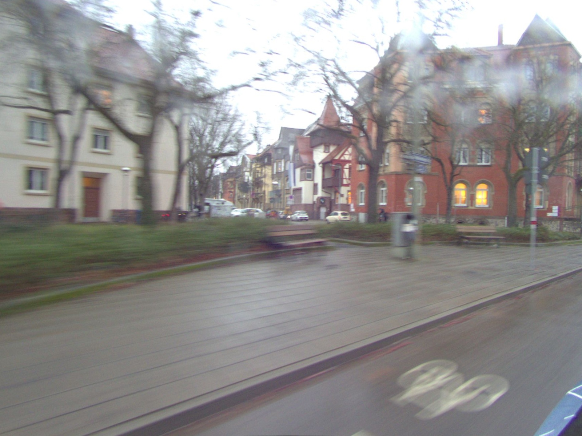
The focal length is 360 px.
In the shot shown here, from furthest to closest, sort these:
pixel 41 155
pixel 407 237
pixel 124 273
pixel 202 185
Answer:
pixel 202 185, pixel 41 155, pixel 407 237, pixel 124 273

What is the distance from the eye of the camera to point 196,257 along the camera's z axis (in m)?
7.74

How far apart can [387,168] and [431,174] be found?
4267 millimetres

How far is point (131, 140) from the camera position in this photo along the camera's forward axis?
1184 cm

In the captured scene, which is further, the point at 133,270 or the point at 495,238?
the point at 495,238

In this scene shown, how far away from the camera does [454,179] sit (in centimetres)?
3551

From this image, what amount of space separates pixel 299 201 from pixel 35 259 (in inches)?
2294

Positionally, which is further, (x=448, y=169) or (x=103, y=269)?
(x=448, y=169)

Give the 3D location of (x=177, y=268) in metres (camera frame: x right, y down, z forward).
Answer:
(-2.14, 0.91, 6.82)

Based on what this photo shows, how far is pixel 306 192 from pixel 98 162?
38732 mm

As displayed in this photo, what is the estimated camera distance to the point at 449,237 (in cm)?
1579

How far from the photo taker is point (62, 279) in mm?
5346

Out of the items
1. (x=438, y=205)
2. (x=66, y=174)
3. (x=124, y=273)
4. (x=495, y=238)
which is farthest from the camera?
(x=438, y=205)

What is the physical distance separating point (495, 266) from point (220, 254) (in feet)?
24.0

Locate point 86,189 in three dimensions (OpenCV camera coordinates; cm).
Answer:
(-1435, -191, 2518)

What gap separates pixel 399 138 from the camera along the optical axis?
19663mm

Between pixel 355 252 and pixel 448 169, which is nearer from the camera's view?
pixel 355 252

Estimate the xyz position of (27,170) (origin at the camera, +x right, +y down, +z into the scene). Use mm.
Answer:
(-18991, -3298, 25968)

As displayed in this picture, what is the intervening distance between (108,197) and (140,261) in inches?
865

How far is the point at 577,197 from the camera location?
35570 millimetres

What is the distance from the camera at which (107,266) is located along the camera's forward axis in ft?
19.7

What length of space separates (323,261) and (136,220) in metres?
7.04

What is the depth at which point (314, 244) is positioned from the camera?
37.3 feet
